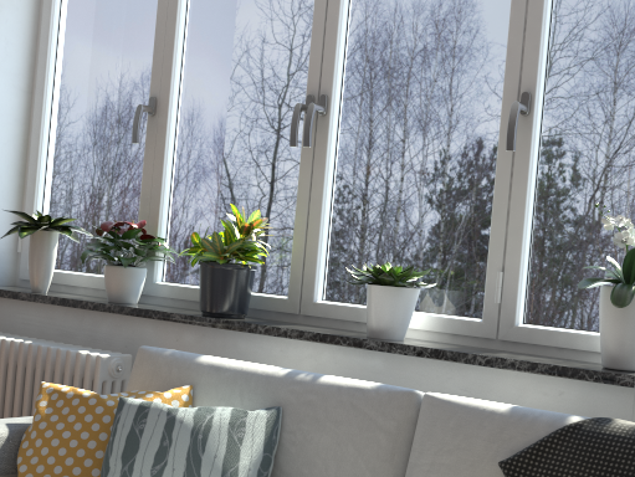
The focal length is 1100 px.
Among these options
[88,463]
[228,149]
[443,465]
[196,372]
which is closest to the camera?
[443,465]

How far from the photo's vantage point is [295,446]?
293 cm

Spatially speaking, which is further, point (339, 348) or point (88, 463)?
point (339, 348)

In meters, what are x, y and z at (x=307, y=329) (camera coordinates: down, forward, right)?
(0.29, 3.46, -0.03)

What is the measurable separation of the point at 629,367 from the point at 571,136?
737 mm

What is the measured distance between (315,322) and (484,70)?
1.01m

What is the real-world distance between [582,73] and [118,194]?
197cm

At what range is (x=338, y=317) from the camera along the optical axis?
3.64 meters

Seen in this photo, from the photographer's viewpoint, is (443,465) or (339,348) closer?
(443,465)

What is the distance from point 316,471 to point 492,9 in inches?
60.1

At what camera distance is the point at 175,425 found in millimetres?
2897

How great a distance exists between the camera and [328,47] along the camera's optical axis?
3.74 meters

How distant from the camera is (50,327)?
13.7 ft

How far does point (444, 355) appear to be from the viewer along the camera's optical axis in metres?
3.10

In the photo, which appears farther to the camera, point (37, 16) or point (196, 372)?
point (37, 16)

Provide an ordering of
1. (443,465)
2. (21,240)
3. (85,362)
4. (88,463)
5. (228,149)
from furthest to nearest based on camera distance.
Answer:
1. (21,240)
2. (228,149)
3. (85,362)
4. (88,463)
5. (443,465)

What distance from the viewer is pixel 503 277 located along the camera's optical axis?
3.28 metres

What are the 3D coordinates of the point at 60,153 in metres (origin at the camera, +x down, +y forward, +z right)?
(-0.35, 4.60, -1.05)

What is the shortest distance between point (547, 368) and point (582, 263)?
1.36 ft

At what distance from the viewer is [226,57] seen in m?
4.08

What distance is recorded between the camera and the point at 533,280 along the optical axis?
3.26 metres

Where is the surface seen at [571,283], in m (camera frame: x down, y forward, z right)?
(0.13, 3.18, 0.74)

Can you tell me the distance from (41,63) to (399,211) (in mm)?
1872
